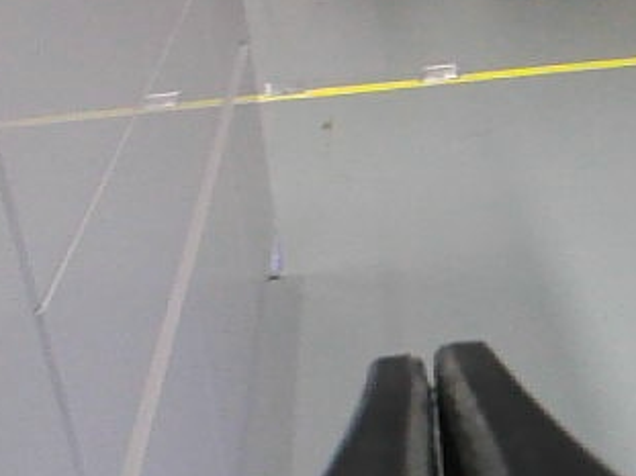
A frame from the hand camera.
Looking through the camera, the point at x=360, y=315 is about 1.81 metres away.
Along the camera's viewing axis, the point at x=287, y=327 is 1.80 metres out.
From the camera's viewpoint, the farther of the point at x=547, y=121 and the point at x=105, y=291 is the point at x=547, y=121.
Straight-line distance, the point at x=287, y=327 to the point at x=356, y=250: 0.29 metres.
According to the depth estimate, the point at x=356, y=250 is 2.01 metres from the camera.
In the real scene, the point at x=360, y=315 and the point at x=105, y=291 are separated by 1.07 metres, point to point.
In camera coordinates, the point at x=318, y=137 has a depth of 2.55 metres.
